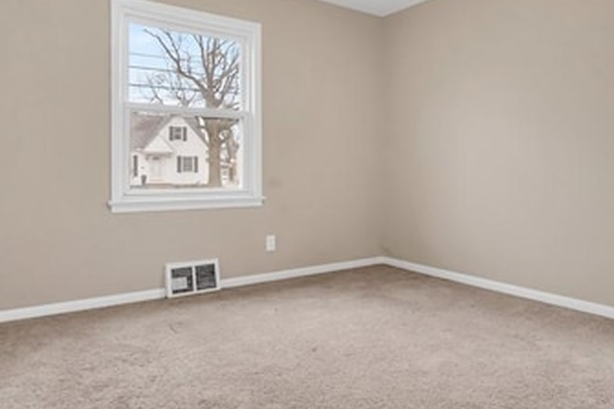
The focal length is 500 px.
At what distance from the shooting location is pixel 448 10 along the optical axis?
4138mm

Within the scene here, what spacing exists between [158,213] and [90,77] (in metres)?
1.04

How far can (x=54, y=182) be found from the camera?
128 inches

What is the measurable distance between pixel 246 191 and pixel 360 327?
1592mm

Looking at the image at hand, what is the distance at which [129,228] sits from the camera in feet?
11.6

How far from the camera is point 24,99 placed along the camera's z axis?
123 inches

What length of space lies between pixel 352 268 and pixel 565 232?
1.94 meters

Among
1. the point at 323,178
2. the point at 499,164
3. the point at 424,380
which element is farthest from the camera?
the point at 323,178

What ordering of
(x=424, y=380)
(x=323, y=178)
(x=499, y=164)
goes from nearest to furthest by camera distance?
1. (x=424, y=380)
2. (x=499, y=164)
3. (x=323, y=178)

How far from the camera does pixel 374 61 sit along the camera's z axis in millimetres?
4831

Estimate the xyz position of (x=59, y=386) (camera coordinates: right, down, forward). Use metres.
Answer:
(-1.07, 0.78, 2.26)

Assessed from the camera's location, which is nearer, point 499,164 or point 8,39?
point 8,39

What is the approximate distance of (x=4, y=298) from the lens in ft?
10.3

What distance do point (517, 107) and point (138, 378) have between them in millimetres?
3083

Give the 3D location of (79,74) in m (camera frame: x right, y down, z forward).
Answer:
(-1.50, -0.87, 3.29)

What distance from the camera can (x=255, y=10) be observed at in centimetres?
403

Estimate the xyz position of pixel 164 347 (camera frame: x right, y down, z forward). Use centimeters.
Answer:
(-75, 75, 272)

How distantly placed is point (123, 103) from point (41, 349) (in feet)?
5.45

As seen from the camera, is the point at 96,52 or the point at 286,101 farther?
the point at 286,101

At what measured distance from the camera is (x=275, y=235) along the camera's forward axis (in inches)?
168

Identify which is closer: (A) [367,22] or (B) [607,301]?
(B) [607,301]

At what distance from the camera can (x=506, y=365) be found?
2.42 m

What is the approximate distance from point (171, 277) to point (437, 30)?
302 cm
